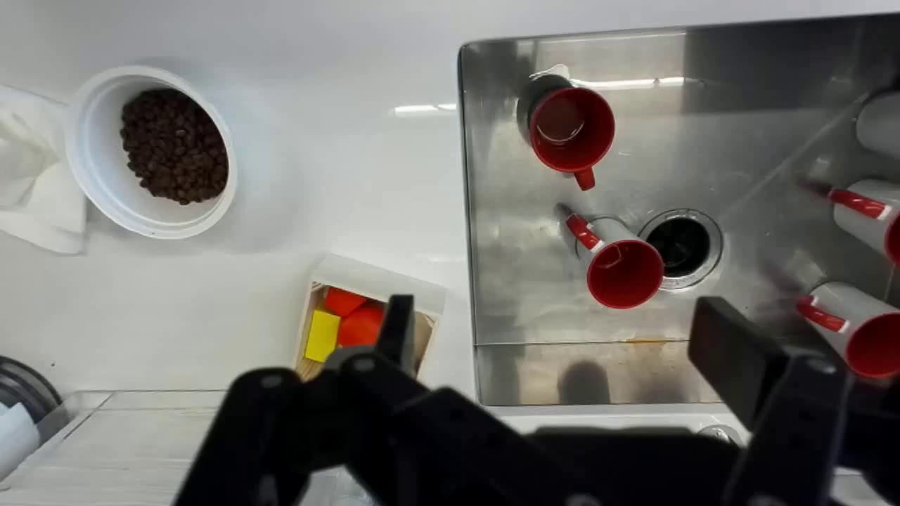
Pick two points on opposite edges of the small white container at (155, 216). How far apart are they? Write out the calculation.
True size ≈ 15.4 cm
Edge pixels: (151, 67), (151, 237)
Apparent size = 237 - 67 = 170 px
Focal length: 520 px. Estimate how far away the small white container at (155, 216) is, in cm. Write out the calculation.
Depth = focal length * true size / apparent size = 520 * 15.4 / 170 = 47.1 cm
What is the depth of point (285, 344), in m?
0.589
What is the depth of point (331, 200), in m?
0.522
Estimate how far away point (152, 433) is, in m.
0.591
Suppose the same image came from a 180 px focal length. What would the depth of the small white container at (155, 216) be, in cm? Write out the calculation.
Depth = focal length * true size / apparent size = 180 * 15.4 / 170 = 16.3 cm
